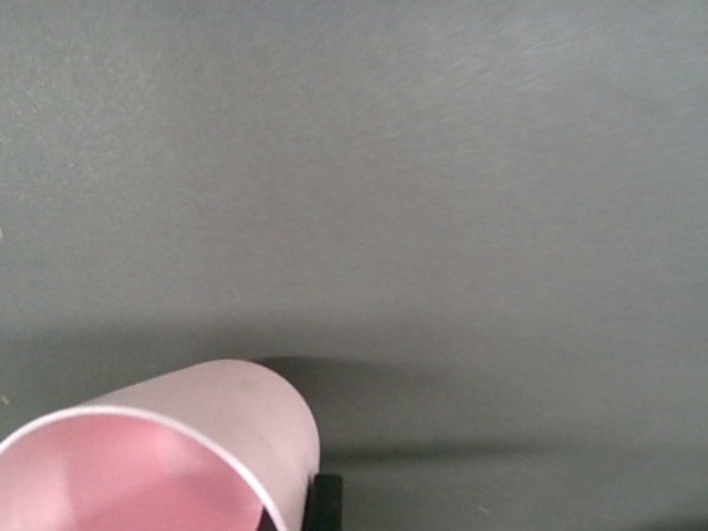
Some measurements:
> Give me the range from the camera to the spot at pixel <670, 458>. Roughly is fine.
22 cm
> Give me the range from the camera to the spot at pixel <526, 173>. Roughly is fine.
21 cm
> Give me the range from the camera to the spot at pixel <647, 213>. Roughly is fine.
21 cm
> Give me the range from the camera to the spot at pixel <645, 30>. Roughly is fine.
20 cm
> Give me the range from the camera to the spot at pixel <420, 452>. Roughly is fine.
22 cm
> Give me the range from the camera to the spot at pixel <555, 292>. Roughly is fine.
21 cm
